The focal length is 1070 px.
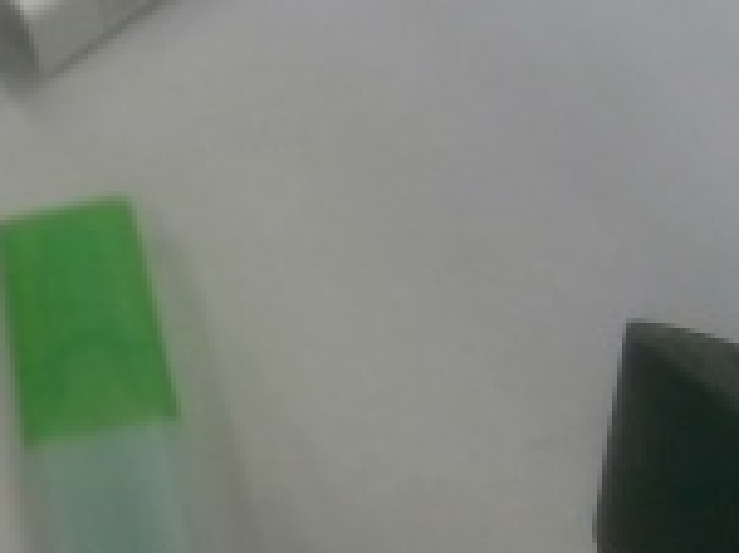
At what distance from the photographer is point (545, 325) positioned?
7.34 inches

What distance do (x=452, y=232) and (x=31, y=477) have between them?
0.083 metres

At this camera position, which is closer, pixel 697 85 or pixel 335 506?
pixel 335 506

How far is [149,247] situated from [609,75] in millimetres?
92

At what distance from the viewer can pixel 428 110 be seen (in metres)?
0.204

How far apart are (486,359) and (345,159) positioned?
4.5cm

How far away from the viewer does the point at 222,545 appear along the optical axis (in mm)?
162

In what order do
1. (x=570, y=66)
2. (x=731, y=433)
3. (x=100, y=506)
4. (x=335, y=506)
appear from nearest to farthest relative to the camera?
(x=731, y=433) → (x=100, y=506) → (x=335, y=506) → (x=570, y=66)

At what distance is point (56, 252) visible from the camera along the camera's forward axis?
165mm

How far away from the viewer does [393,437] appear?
17.4cm

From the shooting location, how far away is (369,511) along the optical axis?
0.168 meters

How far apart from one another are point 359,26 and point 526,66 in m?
0.032

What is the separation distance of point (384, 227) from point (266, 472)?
0.049 metres

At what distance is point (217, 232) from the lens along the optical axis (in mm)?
187

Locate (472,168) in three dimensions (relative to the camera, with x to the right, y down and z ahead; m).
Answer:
(0.017, -0.019, 0.199)

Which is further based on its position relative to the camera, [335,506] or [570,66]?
[570,66]

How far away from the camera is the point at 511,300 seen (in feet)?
0.617

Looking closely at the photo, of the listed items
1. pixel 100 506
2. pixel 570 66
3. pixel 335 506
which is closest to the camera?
pixel 100 506

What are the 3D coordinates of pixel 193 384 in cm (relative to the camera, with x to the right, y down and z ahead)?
(-2.9, 1.8, 17.4)

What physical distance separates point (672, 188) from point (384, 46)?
5.8cm

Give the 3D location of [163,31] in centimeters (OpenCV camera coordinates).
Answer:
(-4.0, -4.8, 20.6)

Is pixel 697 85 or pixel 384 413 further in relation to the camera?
pixel 697 85

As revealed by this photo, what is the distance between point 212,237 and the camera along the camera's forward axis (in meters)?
0.187
